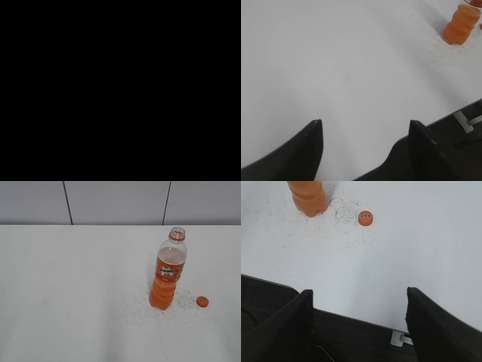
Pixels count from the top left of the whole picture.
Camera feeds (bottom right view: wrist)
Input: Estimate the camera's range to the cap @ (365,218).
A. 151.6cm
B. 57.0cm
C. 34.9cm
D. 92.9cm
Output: C.
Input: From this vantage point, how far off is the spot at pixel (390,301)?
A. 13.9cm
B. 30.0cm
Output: B.
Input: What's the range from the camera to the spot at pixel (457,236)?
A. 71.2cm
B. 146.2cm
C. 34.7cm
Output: C.
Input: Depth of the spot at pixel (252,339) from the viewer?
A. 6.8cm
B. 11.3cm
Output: A.
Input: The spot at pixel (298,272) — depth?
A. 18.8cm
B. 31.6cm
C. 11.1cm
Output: B.
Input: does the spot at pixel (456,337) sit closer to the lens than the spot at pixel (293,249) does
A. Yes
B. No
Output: A.
